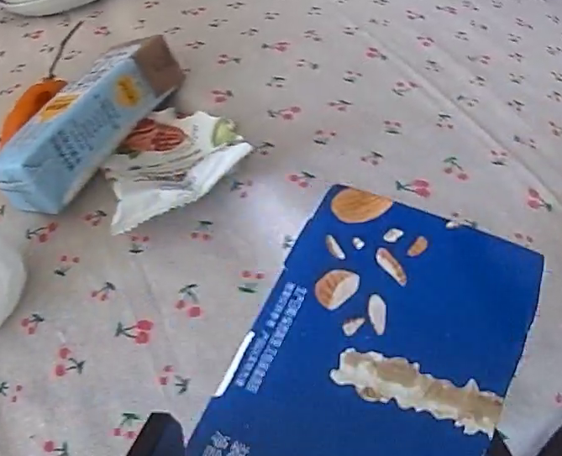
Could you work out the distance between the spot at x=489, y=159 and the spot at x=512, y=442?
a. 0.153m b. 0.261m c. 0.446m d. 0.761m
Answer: a
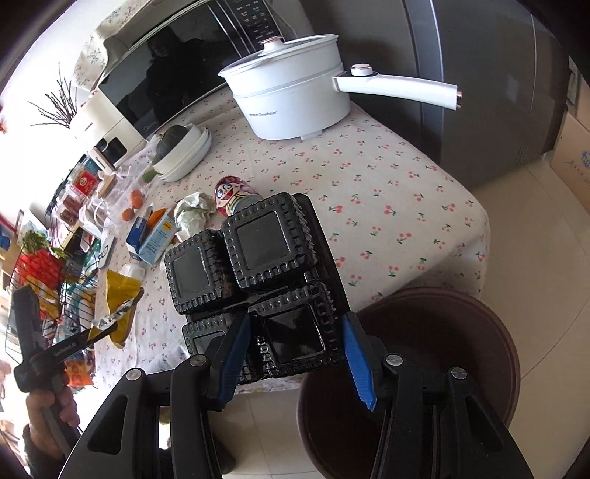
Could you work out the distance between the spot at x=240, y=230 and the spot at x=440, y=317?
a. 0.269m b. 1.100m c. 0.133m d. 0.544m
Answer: a
